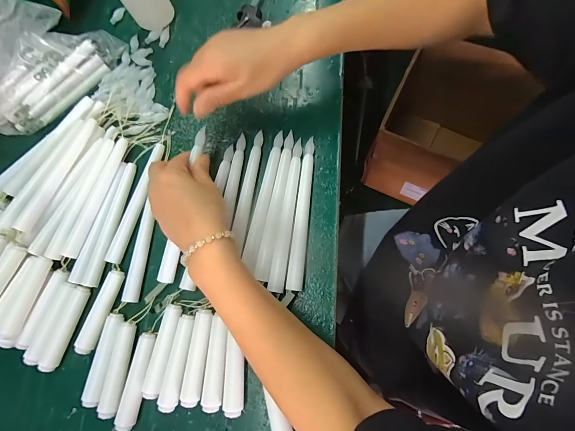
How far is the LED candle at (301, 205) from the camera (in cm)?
32.8
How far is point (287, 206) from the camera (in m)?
0.324
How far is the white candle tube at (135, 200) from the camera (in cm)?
36.4
